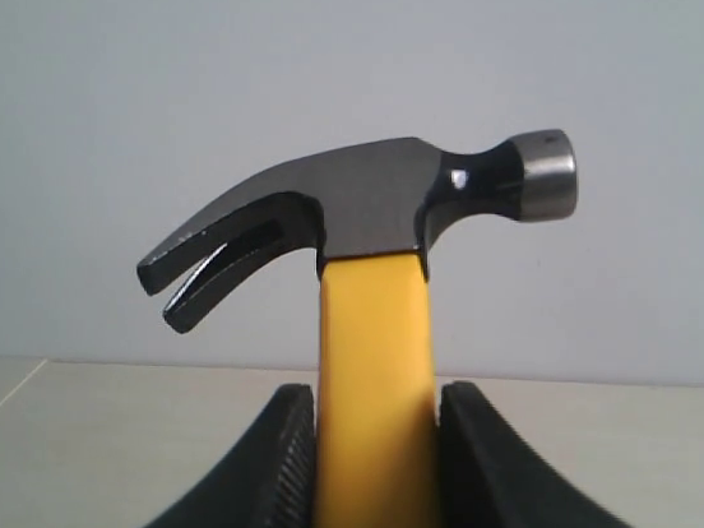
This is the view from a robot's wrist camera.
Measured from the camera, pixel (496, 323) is 0.536 m away.
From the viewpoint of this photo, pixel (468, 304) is 0.534 m away.
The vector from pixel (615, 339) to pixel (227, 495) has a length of 0.476 m.
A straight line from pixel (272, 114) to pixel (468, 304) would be 0.225 m long.
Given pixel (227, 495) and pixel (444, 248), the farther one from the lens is pixel (444, 248).
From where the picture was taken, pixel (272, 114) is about 0.478 m away.
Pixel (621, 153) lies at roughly 0.394 m from the camera.
